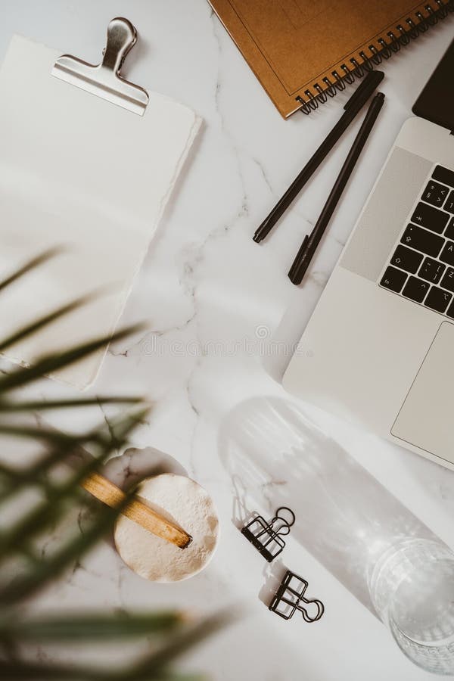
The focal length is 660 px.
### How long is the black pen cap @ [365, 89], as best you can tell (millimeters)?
37 millimetres

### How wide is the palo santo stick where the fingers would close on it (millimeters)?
14 millimetres

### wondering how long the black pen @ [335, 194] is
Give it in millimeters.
150 millimetres

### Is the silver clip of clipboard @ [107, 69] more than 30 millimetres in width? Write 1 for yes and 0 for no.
1

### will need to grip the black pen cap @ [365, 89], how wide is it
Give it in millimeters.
10 millimetres

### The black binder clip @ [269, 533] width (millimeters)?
30 millimetres

